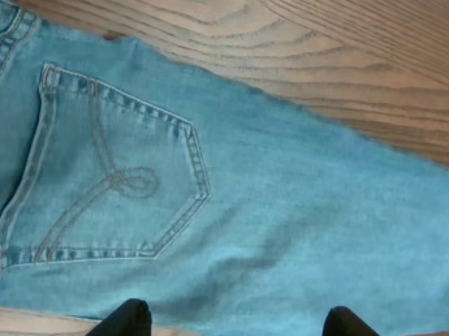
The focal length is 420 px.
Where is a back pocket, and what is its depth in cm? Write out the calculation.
Position in the image: (112, 192)
Opposite edges: (25, 169), (190, 219)
Size in the image = sqrt((190 - 25)^2 + (219 - 169)^2) = 172 px
True size: about 12.5 cm
Distance = focal length * true size / size in the image = 420 * 12.5 / 172 = 30.5 cm
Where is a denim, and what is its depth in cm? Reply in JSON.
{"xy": [65, 176], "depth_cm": 29.4}
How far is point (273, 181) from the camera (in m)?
0.36
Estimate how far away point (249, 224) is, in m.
0.36
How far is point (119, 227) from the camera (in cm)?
31.7
